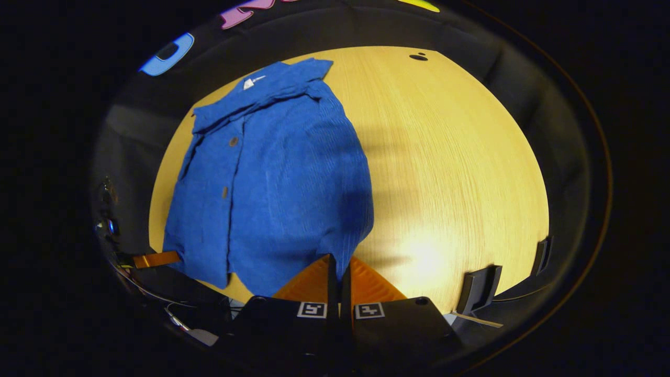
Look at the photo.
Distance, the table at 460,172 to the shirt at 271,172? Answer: About 25.4 cm
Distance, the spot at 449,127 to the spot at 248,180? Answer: About 32.0 cm
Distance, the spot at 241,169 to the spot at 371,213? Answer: About 20.8 cm
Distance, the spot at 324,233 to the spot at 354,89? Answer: About 28.2 cm
